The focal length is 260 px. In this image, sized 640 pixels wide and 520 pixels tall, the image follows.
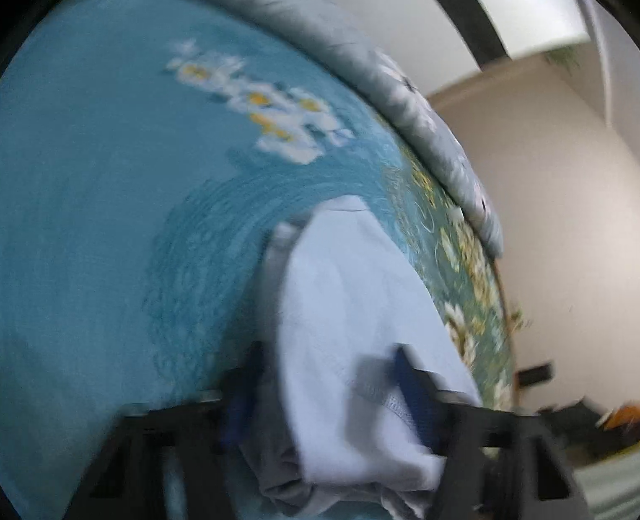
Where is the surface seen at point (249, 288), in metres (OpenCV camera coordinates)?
(-0.036, 0.014, 0.127)

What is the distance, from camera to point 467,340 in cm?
34.2

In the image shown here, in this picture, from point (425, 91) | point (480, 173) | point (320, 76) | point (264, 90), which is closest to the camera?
point (264, 90)

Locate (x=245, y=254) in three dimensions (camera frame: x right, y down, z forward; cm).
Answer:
(-3.9, -0.3, 13.2)

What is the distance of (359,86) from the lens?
0.380 m

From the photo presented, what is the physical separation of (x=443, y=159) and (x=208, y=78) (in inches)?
20.61

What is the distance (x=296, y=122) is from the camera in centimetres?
21.1

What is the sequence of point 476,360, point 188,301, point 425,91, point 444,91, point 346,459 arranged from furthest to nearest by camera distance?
point 444,91
point 425,91
point 476,360
point 188,301
point 346,459

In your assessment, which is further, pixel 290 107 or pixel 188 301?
pixel 290 107

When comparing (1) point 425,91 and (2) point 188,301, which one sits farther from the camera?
(1) point 425,91

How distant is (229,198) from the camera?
13.6 centimetres

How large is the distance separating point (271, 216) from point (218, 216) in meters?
0.036

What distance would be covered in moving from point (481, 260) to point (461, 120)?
2.244 m

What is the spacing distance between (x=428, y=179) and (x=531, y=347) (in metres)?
1.747

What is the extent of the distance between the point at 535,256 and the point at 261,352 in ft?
6.957

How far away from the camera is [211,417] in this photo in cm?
6.3

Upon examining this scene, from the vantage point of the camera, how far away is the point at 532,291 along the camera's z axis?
55.83 inches

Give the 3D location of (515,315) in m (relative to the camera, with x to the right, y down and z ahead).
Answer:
(1.445, 0.385, 1.479)

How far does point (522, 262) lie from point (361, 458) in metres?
2.084

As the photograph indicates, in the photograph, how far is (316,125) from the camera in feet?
0.767

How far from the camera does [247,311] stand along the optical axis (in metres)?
0.122

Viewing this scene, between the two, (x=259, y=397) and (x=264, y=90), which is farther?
(x=264, y=90)

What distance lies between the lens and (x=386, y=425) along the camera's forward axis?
3.72 inches
